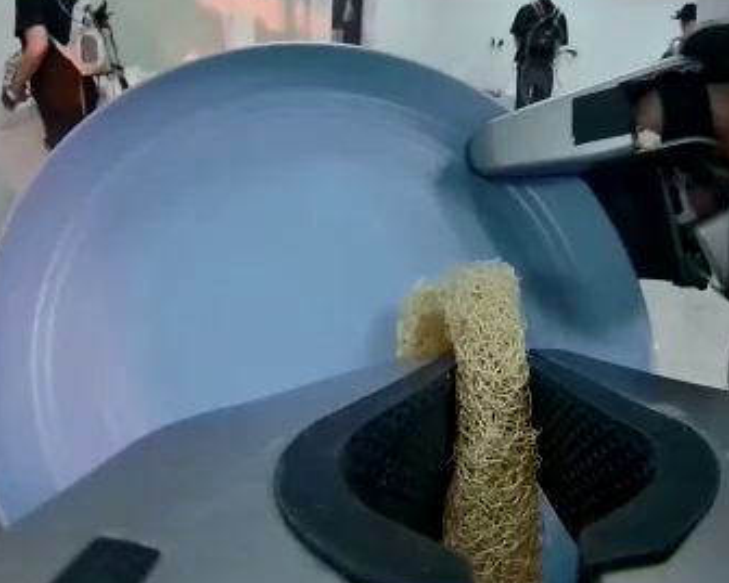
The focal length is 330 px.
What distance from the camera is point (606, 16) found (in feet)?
7.60

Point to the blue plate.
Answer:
[215, 269]

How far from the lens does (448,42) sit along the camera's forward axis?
3858mm

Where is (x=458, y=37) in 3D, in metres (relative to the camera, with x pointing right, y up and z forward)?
(1.153, 3.672, 3.720)

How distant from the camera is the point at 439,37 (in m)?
3.91

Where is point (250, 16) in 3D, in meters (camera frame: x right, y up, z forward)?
(-1.183, 2.215, 2.298)

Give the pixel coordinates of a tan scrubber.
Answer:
(469,334)

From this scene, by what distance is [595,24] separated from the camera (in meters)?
2.47

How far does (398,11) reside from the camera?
128.08 inches

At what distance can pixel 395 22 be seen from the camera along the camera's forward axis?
333.6cm

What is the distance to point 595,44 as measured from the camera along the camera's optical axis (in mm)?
2633

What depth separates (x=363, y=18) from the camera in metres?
3.18
